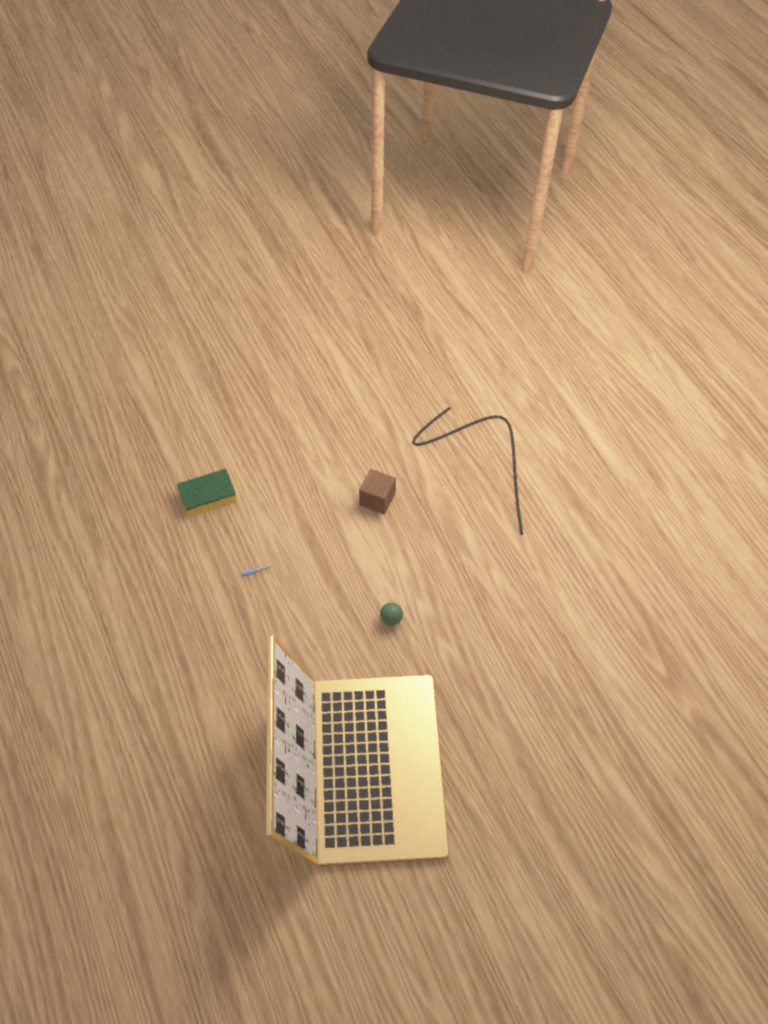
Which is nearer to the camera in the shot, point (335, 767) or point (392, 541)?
point (335, 767)

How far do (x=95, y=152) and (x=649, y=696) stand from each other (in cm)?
193.7

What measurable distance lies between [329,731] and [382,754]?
98 millimetres

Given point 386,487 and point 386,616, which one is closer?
point 386,616

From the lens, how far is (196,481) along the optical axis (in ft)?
6.178

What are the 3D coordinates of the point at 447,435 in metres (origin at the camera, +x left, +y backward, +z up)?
(-0.132, -1.991, 0.159)

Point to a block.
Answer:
(377, 491)

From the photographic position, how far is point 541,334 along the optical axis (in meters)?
2.161

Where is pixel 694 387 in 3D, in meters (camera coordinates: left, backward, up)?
(-0.675, -2.080, 0.271)

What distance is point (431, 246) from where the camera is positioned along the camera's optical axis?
231.7cm

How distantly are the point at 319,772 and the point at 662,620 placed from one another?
68.6 centimetres

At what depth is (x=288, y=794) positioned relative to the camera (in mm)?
1443

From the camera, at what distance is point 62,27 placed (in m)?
2.820

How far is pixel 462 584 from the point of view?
180.0 cm

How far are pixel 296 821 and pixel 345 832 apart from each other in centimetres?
11.5

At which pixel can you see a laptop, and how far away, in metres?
(353,766), 1.590 metres

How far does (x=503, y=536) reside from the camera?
1.860 metres

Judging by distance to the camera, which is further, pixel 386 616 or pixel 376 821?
pixel 386 616

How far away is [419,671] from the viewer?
1.700 m
